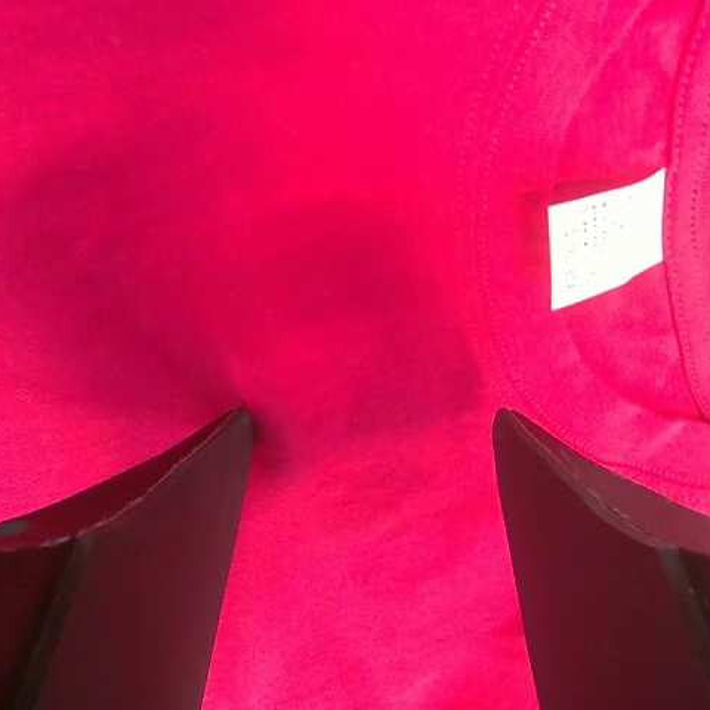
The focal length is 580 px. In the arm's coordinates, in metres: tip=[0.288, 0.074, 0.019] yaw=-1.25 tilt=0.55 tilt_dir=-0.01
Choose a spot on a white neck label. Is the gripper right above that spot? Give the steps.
White neck label: at (608, 238)
Where the gripper would land: (363, 419)
Error right in the picture ≈ 0.067 m
Error up in the picture ≈ 0.045 m
Picture right, in the arm's axes = (cos(yaw), sin(yaw)) = (cos(-1.25), sin(-1.25)) = (0.315, -0.949)
Picture up, in the arm's axes = (-sin(yaw), cos(yaw)) = (0.949, 0.315)
Move = error right × picture right + error up × picture up = 0.067 × (0.315, -0.949) + 0.045 × (0.949, 0.315) = (0.064, -0.049) m
New position = tip + move = (0.288, 0.074) + (0.064, -0.049) = (0.352, 0.025) m
Length of the move = √(0.064² + (-0.049)²) = 0.081 m
Lined up (within 0.02 m)? 0.081 ≥ 0.02, so no
